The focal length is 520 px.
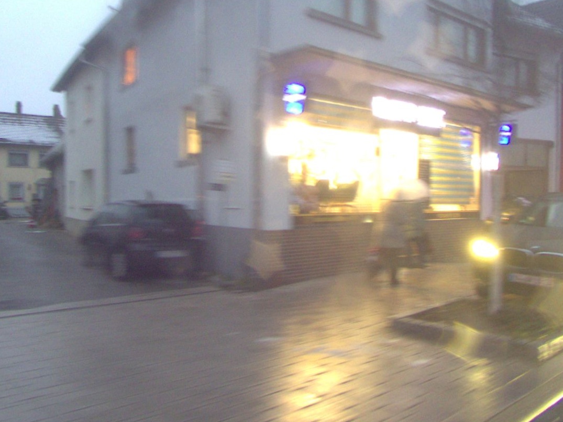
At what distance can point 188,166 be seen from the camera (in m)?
11.6

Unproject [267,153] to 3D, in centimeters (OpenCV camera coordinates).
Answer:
(-25, -94, 885)

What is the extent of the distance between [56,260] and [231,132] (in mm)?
5405

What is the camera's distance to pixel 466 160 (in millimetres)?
13644

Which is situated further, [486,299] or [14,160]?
[14,160]

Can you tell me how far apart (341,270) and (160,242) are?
3479mm

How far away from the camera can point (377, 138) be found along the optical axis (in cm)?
1129

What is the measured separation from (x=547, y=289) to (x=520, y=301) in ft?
1.48

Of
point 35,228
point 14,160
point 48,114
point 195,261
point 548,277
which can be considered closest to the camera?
point 548,277

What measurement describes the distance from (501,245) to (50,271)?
7875 mm

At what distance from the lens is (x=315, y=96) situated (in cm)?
987

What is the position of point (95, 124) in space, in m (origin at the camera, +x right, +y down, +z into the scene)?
(-6.51, -2.92, 17.42)

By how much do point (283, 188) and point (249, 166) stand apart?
0.75 meters

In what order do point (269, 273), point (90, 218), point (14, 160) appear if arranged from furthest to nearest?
point (14, 160) > point (90, 218) > point (269, 273)

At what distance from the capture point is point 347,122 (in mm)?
10560

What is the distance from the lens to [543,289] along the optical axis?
7361 mm

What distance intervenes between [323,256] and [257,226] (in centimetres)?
163

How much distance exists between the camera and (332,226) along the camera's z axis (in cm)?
1001

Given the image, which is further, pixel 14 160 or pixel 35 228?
pixel 14 160

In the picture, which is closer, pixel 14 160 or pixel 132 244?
pixel 132 244

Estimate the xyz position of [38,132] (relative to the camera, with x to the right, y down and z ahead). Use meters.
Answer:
(-18.89, -5.94, 38.25)

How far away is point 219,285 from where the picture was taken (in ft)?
29.6

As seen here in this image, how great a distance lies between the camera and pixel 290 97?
28.6 ft
